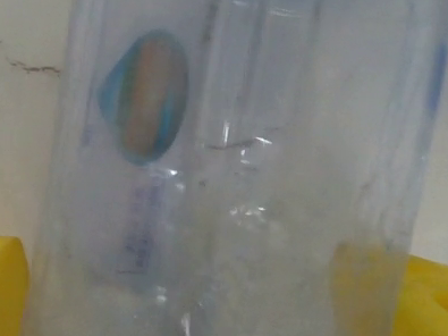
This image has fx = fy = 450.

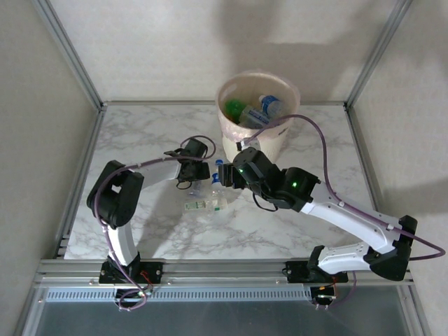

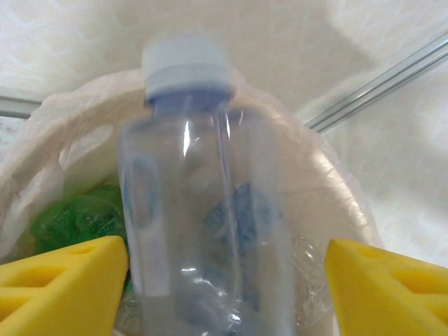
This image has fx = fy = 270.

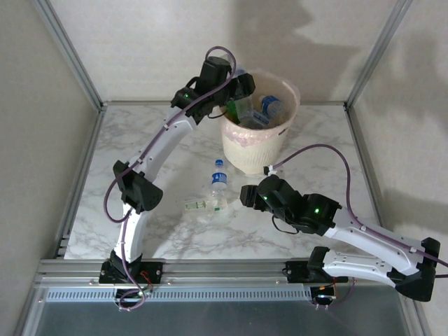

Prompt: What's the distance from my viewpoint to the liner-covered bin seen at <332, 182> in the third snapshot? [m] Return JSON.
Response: {"answer_m": 0.237}

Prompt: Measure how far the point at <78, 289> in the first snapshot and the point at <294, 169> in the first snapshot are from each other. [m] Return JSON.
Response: {"answer_m": 0.052}

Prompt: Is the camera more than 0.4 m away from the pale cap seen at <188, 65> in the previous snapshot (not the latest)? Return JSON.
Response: {"answer": false}

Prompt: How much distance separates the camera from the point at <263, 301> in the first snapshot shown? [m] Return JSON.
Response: {"answer_m": 0.085}

